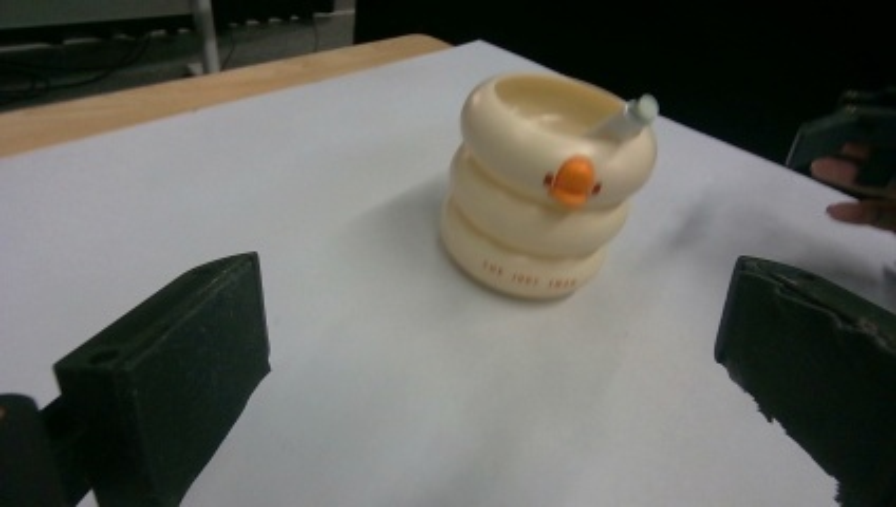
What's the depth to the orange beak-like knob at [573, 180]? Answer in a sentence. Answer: The distance from the camera to the orange beak-like knob at [573, 180] is 20.3 cm.
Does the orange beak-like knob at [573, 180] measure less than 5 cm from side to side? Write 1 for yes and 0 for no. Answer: 1
